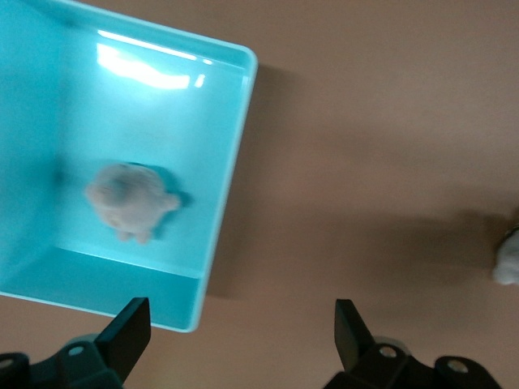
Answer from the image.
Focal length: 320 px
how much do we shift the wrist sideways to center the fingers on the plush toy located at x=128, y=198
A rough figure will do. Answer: 141 mm left.
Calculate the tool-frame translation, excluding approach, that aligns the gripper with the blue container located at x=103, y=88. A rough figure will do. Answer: 184 mm left, 176 mm up.
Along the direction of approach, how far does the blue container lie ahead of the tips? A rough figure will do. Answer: 232 mm.
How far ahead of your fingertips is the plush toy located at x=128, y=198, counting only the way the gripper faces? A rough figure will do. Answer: 195 mm.
